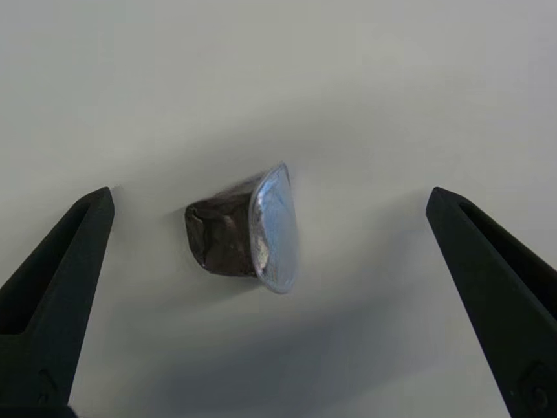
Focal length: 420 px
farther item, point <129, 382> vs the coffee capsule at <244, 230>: Point <129, 382>
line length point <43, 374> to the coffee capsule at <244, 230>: 5.8 cm
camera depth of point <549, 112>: 14.3 cm
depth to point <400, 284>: 14.1 cm
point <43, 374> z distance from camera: 6.9 cm
